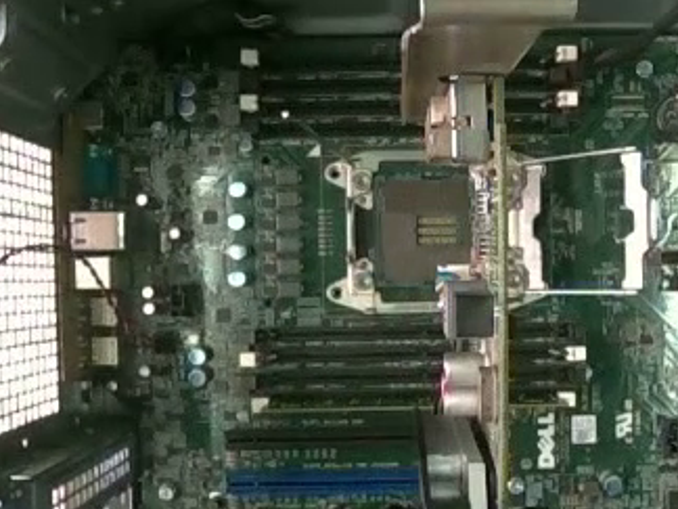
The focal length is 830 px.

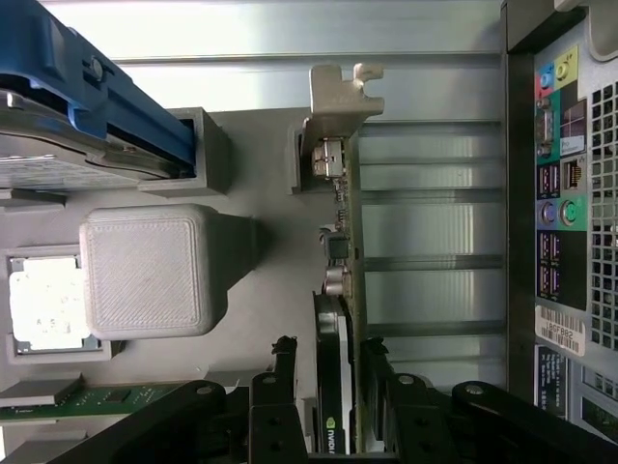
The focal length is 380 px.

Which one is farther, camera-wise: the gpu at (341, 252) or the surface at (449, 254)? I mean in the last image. the surface at (449, 254)
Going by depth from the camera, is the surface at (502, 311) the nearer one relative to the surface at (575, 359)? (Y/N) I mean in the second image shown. N
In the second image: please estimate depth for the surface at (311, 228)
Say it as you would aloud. twenty-two centimetres
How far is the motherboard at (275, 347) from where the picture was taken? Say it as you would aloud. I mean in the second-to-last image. thirty-nine centimetres
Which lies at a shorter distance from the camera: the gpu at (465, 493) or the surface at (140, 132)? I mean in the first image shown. the gpu at (465, 493)
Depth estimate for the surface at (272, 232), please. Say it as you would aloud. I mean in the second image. twenty-two centimetres
